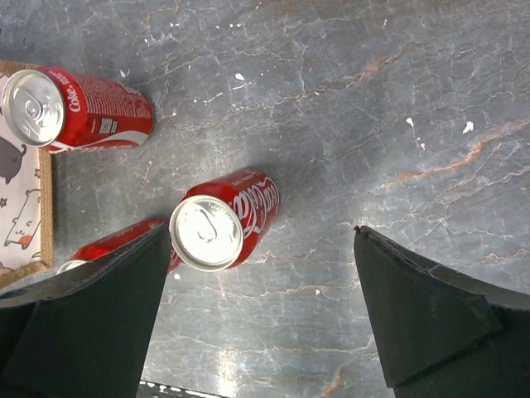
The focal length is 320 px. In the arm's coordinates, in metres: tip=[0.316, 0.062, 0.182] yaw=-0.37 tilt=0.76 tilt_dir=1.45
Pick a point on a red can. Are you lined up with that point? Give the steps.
Red can: at (100, 245)
Where the gripper would land if lowered vertically: (303, 189)
Gap right in the image ≈ -0.158 m
Gap up in the image ≈ -0.039 m
Image right, in the arm's axes = (cos(yaw), sin(yaw)) = (cos(-0.37), sin(-0.37)) = (0.932, -0.362)
Image up, in the arm's axes = (-sin(yaw), cos(yaw)) = (0.362, 0.932)
Move = gap right × image right + gap up × image up = -0.158 × (0.932, -0.362) + (-0.039) × (0.362, 0.932) = (-0.161, 0.021) m
New position = tip + move = (0.316, 0.062) + (-0.161, 0.021) = (0.155, 0.083) m
Distance to move = √((-0.161)² + 0.021²) = 0.162 m
Lined up (within 0.02 m)? 0.162 ≥ 0.02, so no
